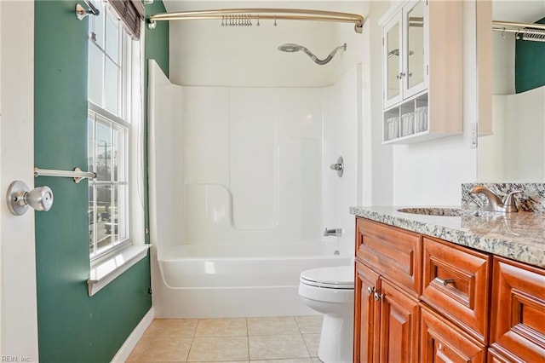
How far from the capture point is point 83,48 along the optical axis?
1.48 m

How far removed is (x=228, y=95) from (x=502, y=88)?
2512 mm

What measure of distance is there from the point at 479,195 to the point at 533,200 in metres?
0.23

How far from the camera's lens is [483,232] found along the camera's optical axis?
2.56 feet

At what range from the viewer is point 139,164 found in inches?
93.0

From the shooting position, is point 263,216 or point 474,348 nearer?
point 474,348

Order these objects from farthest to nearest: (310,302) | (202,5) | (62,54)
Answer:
(202,5) → (310,302) → (62,54)

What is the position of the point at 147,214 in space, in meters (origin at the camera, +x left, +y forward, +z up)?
(0.91, 2.53, -0.24)

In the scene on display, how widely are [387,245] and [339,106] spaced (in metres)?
2.18

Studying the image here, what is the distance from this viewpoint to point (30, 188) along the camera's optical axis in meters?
0.90

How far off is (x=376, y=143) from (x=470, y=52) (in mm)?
968

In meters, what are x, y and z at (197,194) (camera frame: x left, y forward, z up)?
(0.75, 3.42, -0.13)

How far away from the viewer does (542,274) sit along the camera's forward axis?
0.57m

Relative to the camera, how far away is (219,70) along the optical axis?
11.3 ft

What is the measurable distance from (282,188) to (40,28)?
257cm

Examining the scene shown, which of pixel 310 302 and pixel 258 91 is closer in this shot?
pixel 310 302

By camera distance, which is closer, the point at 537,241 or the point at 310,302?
the point at 537,241

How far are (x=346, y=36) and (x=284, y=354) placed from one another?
259 cm

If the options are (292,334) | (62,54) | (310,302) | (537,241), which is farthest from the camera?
(292,334)

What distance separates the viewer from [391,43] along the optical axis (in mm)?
1949

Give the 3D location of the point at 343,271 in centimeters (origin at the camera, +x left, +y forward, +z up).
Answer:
(-43, 208, -54)

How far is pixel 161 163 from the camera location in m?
2.80

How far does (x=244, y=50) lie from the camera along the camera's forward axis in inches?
136
